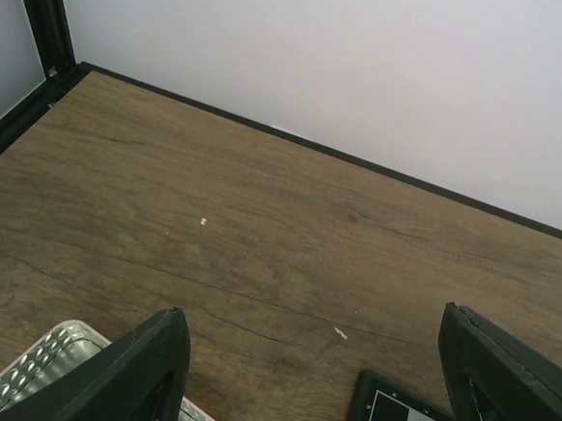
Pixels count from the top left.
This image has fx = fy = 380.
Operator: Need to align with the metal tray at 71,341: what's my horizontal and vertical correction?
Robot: It needs 189 mm left and 157 mm down.
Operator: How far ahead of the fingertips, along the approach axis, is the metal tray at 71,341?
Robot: 145 mm in the pointing direction.
